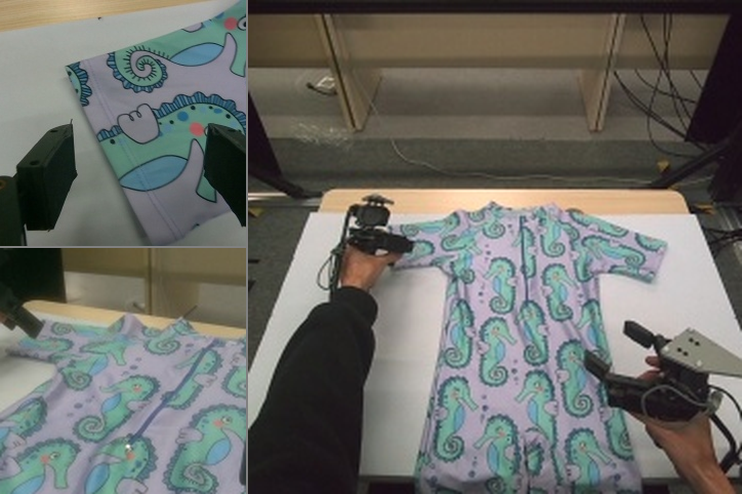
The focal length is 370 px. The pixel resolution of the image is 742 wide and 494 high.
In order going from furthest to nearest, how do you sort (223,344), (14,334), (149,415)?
1. (14,334)
2. (223,344)
3. (149,415)

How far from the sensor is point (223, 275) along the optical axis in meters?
1.763

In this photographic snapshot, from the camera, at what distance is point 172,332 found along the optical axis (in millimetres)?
491

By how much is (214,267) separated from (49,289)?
0.768m

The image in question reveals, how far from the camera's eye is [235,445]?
1.029ft

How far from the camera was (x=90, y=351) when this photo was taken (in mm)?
478

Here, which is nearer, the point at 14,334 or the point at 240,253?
the point at 14,334

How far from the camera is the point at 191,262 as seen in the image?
5.941 feet

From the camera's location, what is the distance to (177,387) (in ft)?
1.281

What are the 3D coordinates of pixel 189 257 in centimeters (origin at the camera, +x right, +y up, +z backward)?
(30.0, 52.6, -180.2)

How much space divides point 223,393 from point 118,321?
0.658ft

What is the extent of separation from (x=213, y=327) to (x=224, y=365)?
170mm

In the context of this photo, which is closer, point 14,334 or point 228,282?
point 14,334

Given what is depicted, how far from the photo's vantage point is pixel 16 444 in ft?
1.057

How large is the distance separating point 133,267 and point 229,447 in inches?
68.82

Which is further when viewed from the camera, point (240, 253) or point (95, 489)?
point (240, 253)

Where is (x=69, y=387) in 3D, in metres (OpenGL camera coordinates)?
(-0.060, -0.018, -0.403)

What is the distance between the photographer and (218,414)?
13.84 inches

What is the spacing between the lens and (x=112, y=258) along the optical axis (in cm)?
200.1

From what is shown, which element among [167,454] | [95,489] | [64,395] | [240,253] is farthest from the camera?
[240,253]

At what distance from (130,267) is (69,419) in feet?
5.622

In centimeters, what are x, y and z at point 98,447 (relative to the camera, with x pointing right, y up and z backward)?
(-2.2, -6.7, -31.7)

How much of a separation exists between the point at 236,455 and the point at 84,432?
0.430ft
